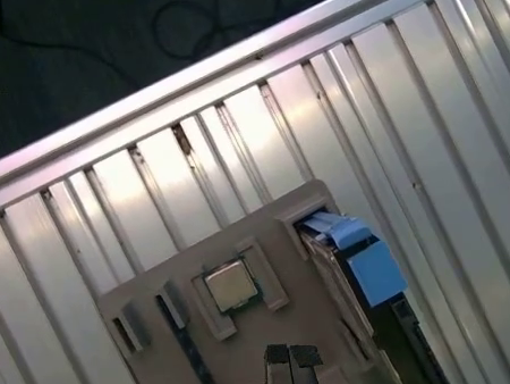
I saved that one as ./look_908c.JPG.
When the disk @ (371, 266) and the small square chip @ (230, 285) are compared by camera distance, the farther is the small square chip.
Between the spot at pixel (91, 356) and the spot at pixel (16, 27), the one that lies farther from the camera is the spot at pixel (16, 27).
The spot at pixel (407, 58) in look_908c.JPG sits 38 cm from the camera.
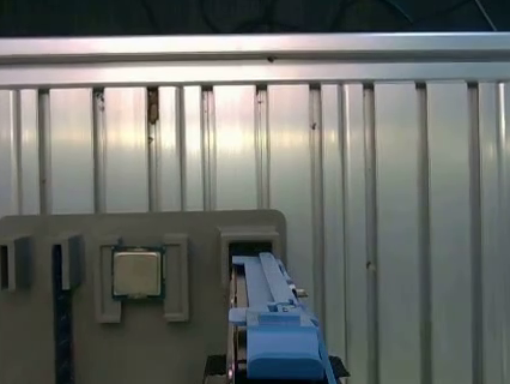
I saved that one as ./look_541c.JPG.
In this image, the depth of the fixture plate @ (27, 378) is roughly 33 cm.
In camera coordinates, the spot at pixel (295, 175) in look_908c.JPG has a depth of 37 cm.
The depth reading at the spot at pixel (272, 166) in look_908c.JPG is 37 cm.
